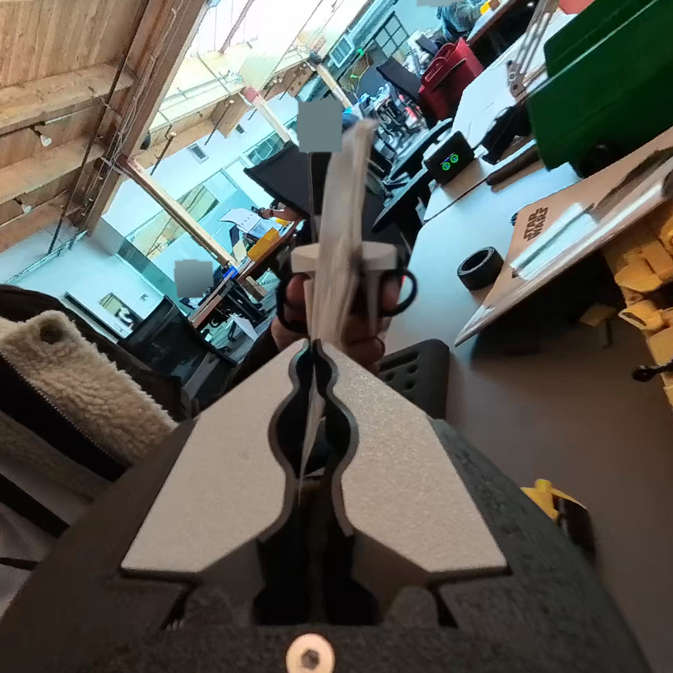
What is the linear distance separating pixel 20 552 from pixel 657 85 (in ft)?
2.033

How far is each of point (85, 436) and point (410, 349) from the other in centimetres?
28.8

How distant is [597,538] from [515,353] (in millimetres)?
154

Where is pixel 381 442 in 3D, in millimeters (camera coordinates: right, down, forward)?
(10, 24, 87)

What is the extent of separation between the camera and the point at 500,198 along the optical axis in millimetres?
576

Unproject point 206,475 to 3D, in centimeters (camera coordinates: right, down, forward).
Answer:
(-2.6, 2.8, 7.7)

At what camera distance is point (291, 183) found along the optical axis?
1.174 metres

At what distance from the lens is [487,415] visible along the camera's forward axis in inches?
11.20

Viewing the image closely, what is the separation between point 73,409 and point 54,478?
5.8 centimetres

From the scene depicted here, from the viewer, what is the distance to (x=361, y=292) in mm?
274

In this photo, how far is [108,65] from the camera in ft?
16.262

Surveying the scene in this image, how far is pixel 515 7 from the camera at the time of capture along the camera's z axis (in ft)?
8.653

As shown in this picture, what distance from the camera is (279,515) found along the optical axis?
6.9 cm

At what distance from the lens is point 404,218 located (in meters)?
0.985

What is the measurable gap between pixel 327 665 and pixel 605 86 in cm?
48.8

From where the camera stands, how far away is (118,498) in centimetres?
7.1

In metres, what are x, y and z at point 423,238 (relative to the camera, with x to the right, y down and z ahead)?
(0.140, -0.156, 0.690)
